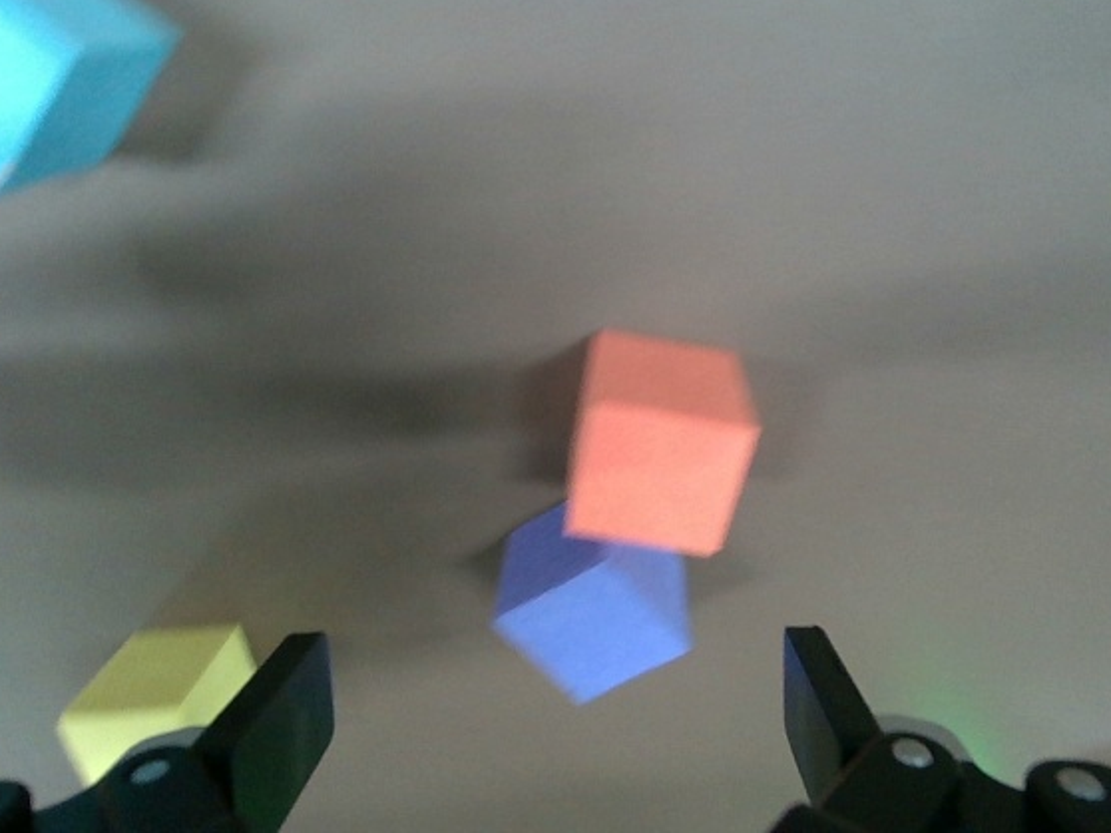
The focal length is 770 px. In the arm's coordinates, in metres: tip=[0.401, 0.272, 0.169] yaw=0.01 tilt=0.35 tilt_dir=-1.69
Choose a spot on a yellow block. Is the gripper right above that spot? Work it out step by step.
Yellow block: at (166, 682)
Where the gripper would land: (600, 313)
Offset right in the picture ≈ -0.212 m
Offset up in the picture ≈ -0.179 m
Picture right, in the arm's axes = (cos(yaw), sin(yaw)) = (cos(0.01), sin(0.01)) = (1.000, 0.010)
Picture up, in the arm's axes = (-sin(yaw), cos(yaw)) = (-0.010, 1.000)
Move = offset right × picture right + offset up × picture up = -0.212 × (1.000, 0.010) + (-0.179) × (-0.010, 1.000) = (-0.210, -0.181) m
Goal = tip + move = (0.401, 0.272) + (-0.210, -0.181) = (0.191, 0.091) m
Length of the move = √((-0.210)² + (-0.181)²) = 0.277 m
Lined up (within 0.02 m)? 0.277 ≥ 0.02, so no
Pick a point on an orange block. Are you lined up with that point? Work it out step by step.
Orange block: at (667, 419)
Where the gripper would land: (600, 313)
Offset right in the picture ≈ 0.026 m
Offset up in the picture ≈ -0.013 m
Picture right, in the arm's axes = (cos(yaw), sin(yaw)) = (cos(0.01), sin(0.01)) = (1.000, 0.010)
Picture up, in the arm's axes = (-sin(yaw), cos(yaw)) = (-0.010, 1.000)
Move = offset right × picture right + offset up × picture up = 0.026 × (1.000, 0.010) + (-0.013) × (-0.010, 1.000) = (0.026, -0.013) m
Goal = tip + move = (0.401, 0.272) + (0.026, -0.013) = (0.427, 0.259) m
Length of the move = √(0.026² + (-0.013)²) = 0.029 m
Lined up (within 0.02 m)? 0.029 ≥ 0.02, so no
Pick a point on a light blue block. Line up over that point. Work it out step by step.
Light blue block: at (592, 612)
Where the gripper would land: (600, 313)
Offset right in the picture ≈ -0.002 m
Offset up in the picture ≈ -0.108 m
Picture right, in the arm's axes = (cos(yaw), sin(yaw)) = (cos(0.01), sin(0.01)) = (1.000, 0.010)
Picture up, in the arm's axes = (-sin(yaw), cos(yaw)) = (-0.010, 1.000)
Move = offset right × picture right + offset up × picture up = -0.002 × (1.000, 0.010) + (-0.108) × (-0.010, 1.000) = (-0.001, -0.108) m
Goal = tip + move = (0.401, 0.272) + (-0.001, -0.108) = (0.400, 0.164) m
Length of the move = √((-0.001)² + (-0.108)²) = 0.108 m
Lined up before moving (within 0.02 m)? 0.108 ≥ 0.02, so no
